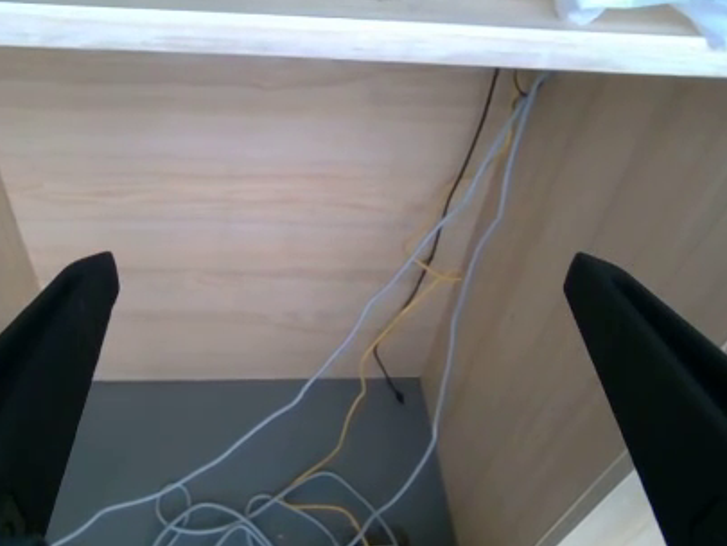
### how far away is pixel x=78, y=153 from the camera in this shot
Round it. Don't use digits.
Eighty-two centimetres

### If you stretched a string from pixel x=467, y=167 straight to pixel x=523, y=491, how long would it be? Round it. Don't use digits.
Forty-seven centimetres

### Check whether pixel x=304, y=246 lies at a greater depth than pixel x=11, y=6. Write 1 for yes and 0 for no.
1

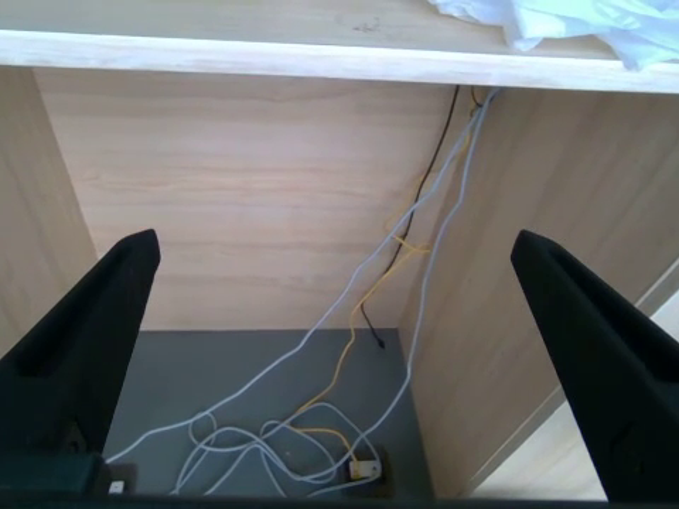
### how far away is pixel x=30, y=99 from the camera in this shot
Round it. Don't use digits.
Seventy-one centimetres

### If you stretched a string from pixel x=30, y=99 straight to pixel x=384, y=375, how long would it be? Round it. Don't use digits.
Ninety-five centimetres

### Check whether pixel x=193, y=207 lies at a greater depth than pixel x=204, y=294. Write 1 for yes and 0 for no.
0

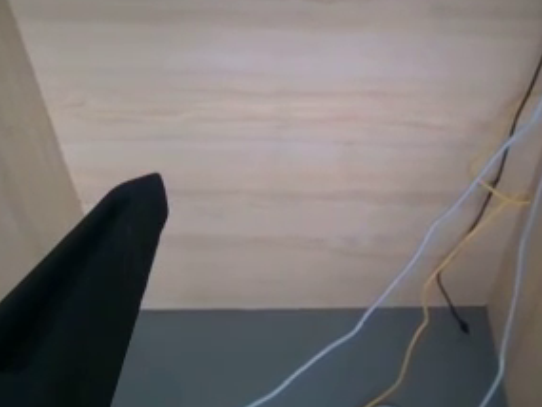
### how far away is pixel x=225, y=187 from the camera in this shot
Round it. Don't use digits.
One hundred four centimetres

### If you stretched a string from pixel x=432, y=206 straight to pixel x=291, y=390, how long would it be? Round it. Don't use digits.
Forty-two centimetres

### Check whether pixel x=84, y=97 lies at a greater depth than pixel x=291, y=390. Write 1 for yes and 0 for no.
0

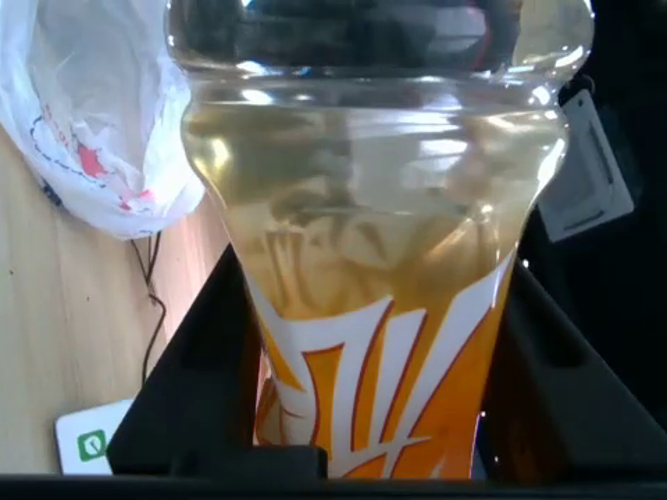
### how far away is pixel x=36, y=261 from the camera in this shot
Round it. Don't use digits.
Thirty-six centimetres

### If you stretched a string from pixel x=36, y=261 straight to pixel x=122, y=257, how long would it be? Round it. Don't use digits.
Twenty-five centimetres

### Check whether pixel x=122, y=257 lies at a greater depth than pixel x=91, y=315. Write 1 for yes and 0 for no.
1

